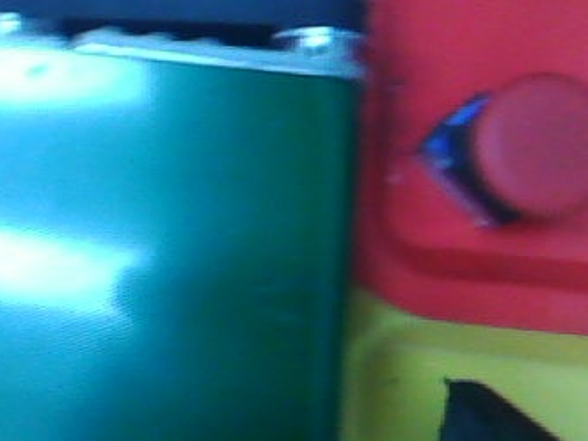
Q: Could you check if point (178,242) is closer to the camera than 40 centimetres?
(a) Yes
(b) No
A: a
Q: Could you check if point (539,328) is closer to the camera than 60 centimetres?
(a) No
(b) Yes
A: b
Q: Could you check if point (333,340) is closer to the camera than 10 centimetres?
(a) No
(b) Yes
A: a
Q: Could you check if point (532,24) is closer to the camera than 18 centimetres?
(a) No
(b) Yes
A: a
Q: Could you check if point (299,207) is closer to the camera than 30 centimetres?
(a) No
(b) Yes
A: b
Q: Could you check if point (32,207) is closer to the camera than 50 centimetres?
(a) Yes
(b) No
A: a
